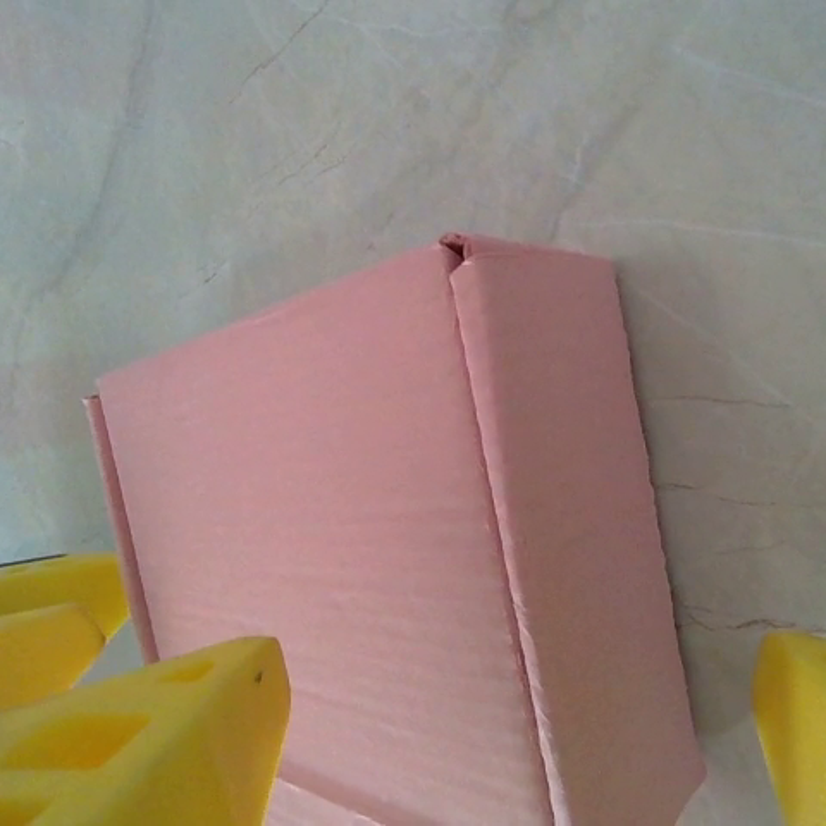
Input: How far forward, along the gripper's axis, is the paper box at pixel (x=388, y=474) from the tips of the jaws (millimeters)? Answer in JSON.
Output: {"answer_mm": 30}
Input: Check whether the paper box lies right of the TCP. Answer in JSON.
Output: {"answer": false}
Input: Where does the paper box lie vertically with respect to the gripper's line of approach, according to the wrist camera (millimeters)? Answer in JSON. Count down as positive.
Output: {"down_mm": -13}
